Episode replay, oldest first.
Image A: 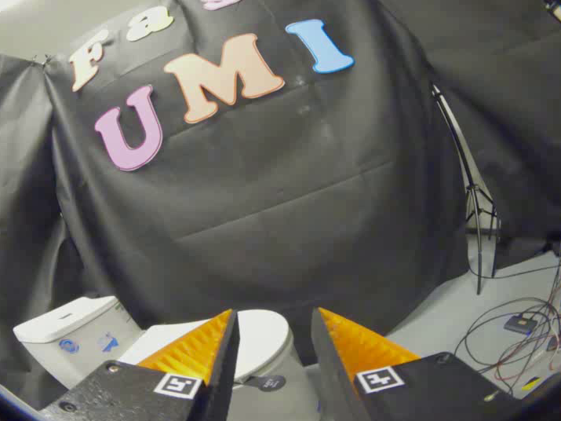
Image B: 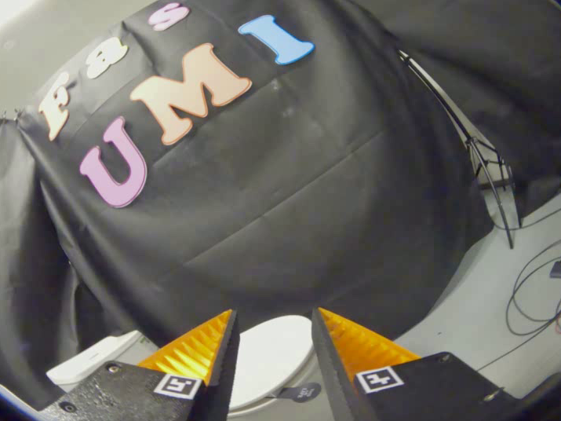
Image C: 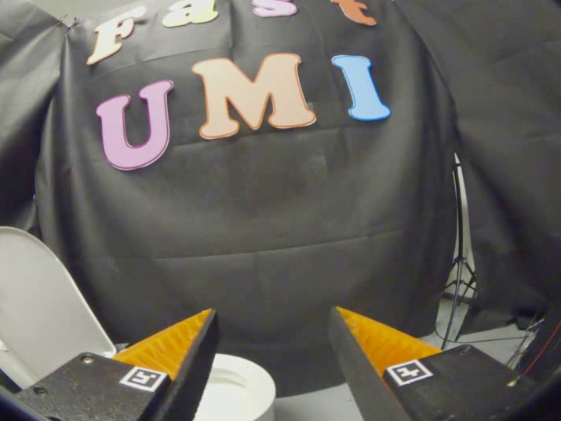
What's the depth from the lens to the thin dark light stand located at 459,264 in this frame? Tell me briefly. 88.5 centimeters from the camera.
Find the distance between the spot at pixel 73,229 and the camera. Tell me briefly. 62.6 centimeters.
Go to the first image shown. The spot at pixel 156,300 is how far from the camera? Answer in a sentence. That's 79.6 centimeters.
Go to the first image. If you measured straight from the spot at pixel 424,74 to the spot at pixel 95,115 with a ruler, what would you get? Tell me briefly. About 138.2 centimeters.
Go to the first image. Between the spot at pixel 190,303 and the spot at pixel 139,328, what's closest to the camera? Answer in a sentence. I'd say the spot at pixel 139,328.
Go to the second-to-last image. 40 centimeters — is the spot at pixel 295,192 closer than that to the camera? no
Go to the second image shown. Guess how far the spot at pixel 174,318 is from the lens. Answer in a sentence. It's 76.5 centimeters away.
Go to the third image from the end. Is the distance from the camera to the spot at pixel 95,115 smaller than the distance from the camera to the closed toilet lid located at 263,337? no
